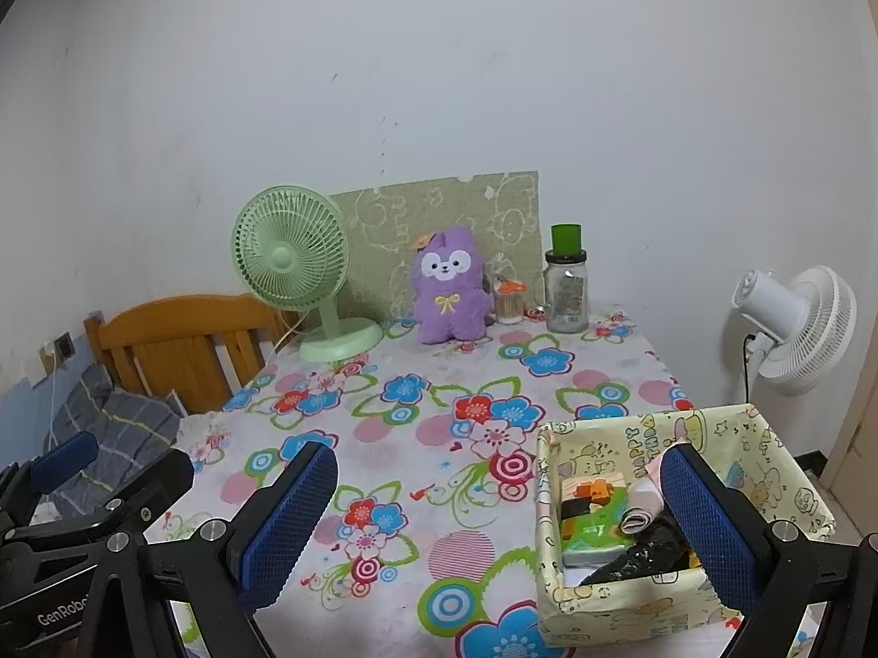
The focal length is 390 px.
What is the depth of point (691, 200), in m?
0.712
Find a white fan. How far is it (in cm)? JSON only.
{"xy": [806, 319], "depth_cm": 59.2}
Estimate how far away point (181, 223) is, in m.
0.708
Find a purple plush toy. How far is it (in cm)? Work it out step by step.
Pixel: (453, 304)
Endpoints: (414, 287), (482, 282)
Span in the image = sqrt((482 - 414)^2 + (287 - 282)^2) = 68 px
Physical span ≈ 12.4 cm
Distance = focal length * physical span / span in the image = 390 * 12.4 / 68 = 71.1 cm
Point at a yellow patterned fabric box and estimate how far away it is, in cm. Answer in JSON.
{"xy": [732, 437], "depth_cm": 29.5}
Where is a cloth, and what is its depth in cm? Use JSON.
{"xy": [403, 615], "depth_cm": 24.0}
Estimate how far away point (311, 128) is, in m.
0.653
